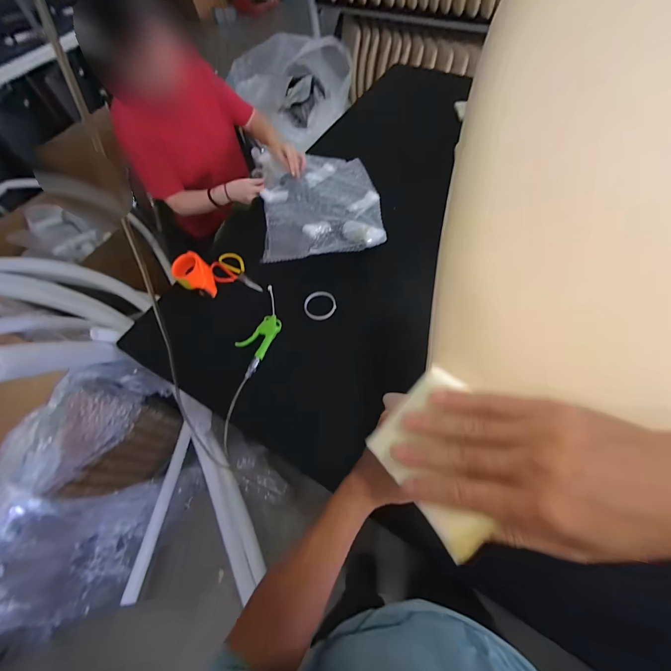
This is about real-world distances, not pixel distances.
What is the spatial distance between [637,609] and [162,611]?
60.93 inches

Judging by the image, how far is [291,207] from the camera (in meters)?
1.011

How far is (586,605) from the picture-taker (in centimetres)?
103.0

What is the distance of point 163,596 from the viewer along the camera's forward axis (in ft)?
3.909

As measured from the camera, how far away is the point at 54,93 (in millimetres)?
1776

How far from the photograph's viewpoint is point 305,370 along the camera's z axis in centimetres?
83.1

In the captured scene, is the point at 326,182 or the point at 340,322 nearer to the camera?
the point at 340,322

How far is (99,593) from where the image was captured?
950 mm

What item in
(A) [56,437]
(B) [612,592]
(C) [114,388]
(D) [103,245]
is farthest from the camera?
(D) [103,245]

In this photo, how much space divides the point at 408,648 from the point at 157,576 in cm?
121.4

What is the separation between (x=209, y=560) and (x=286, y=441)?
85.5 cm

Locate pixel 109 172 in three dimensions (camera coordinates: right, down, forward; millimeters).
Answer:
(-1006, -725, 1439)

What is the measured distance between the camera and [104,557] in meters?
0.966

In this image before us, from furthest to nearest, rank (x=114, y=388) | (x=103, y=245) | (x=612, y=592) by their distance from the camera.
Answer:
(x=103, y=245), (x=612, y=592), (x=114, y=388)

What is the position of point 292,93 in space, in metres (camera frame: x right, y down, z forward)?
(-0.218, -1.214, 1.618)

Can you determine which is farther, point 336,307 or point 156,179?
point 156,179

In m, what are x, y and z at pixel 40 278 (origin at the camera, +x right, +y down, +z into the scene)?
(-1.235, -0.238, 1.350)

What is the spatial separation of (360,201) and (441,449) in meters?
0.942

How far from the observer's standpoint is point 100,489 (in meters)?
1.102

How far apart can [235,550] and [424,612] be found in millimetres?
964

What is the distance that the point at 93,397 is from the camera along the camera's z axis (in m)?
0.846

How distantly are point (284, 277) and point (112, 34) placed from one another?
719mm

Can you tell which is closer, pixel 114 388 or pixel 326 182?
pixel 114 388
